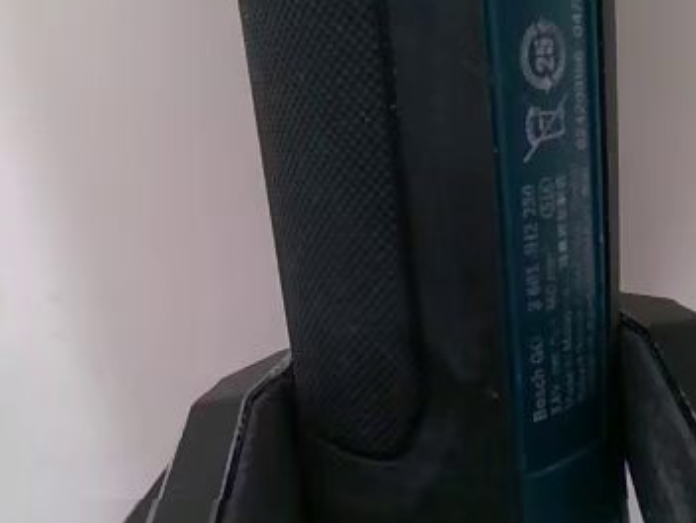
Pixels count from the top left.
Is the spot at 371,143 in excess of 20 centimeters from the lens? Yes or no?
no
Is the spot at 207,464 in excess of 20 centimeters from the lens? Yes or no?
no
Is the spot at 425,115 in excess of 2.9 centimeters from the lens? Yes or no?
yes
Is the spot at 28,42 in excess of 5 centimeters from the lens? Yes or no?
yes
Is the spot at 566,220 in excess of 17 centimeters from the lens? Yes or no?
no
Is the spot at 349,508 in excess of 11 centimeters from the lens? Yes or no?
no
